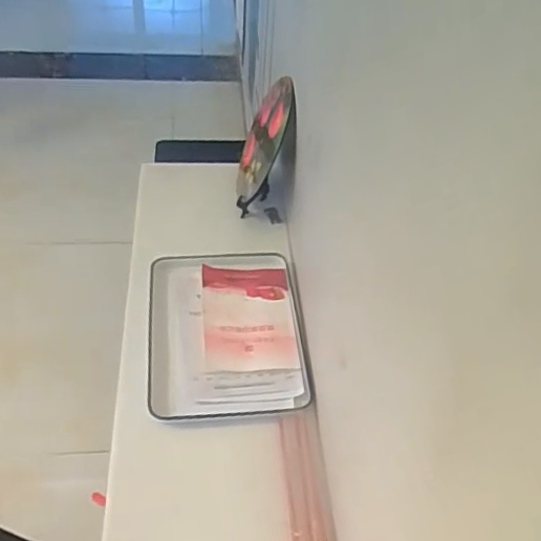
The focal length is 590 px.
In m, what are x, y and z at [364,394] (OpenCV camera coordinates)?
(0.155, 0.205, 0.975)

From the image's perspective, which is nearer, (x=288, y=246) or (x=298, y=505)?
(x=298, y=505)

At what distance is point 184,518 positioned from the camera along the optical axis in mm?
903

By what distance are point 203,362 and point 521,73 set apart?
0.713 meters

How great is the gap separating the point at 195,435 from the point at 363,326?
1.137ft

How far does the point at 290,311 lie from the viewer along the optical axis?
118.5cm

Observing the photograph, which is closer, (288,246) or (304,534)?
(304,534)

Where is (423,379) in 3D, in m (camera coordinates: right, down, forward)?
(0.237, 0.169, 0.919)

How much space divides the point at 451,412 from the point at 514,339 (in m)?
0.136

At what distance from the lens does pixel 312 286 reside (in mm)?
1196

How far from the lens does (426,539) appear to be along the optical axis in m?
0.787

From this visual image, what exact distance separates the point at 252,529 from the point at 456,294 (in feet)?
1.576

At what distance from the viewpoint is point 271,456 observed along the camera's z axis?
38.24 inches

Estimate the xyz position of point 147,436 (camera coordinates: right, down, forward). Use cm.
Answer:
(-20.5, 27.6, 97.9)

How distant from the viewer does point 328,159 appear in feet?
3.708

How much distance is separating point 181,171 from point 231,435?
770 mm

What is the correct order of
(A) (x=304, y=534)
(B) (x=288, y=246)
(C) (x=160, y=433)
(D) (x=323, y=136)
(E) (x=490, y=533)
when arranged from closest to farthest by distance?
(E) (x=490, y=533) → (A) (x=304, y=534) → (C) (x=160, y=433) → (D) (x=323, y=136) → (B) (x=288, y=246)

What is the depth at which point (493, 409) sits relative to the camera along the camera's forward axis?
2.657ft

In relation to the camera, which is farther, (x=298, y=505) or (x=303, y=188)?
(x=303, y=188)

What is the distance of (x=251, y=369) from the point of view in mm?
1090

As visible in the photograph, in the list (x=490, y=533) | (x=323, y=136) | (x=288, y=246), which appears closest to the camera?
(x=490, y=533)

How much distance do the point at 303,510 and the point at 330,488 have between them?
0.180ft

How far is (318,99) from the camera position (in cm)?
110.2
